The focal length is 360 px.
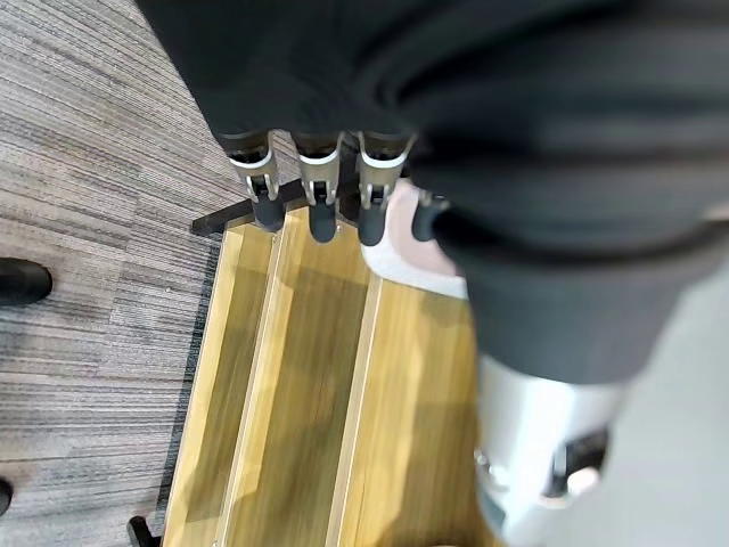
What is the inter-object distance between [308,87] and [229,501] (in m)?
0.468

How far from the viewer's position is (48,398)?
507 mm

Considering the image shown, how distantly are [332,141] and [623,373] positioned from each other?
0.364 ft

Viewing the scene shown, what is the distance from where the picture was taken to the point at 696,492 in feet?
0.956

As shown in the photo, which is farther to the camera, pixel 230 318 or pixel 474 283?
pixel 230 318

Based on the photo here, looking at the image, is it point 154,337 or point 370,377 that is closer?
point 370,377

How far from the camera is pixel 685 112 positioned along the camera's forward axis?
0.041 m

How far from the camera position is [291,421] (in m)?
0.450

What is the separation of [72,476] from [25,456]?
70 millimetres

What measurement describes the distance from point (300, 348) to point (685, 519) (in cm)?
40.9

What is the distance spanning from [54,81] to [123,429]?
0.528m

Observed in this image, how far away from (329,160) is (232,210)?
1.336 feet

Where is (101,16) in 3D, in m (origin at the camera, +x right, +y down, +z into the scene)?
(-0.407, -0.422, 0.521)

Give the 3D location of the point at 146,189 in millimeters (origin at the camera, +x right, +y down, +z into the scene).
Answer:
(-366, -173, 573)

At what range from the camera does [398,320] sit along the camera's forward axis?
313 mm

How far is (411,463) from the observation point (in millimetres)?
336

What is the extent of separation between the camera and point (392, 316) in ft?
1.011

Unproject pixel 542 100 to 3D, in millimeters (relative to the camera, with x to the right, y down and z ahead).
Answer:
(21, -25, 44)

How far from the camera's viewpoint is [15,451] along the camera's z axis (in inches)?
19.01

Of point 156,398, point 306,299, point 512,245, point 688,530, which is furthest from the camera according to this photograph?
point 156,398

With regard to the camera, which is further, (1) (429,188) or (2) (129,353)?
(2) (129,353)

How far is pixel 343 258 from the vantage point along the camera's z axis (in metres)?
0.489

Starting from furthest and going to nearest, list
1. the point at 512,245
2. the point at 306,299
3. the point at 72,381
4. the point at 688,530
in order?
the point at 72,381, the point at 306,299, the point at 688,530, the point at 512,245
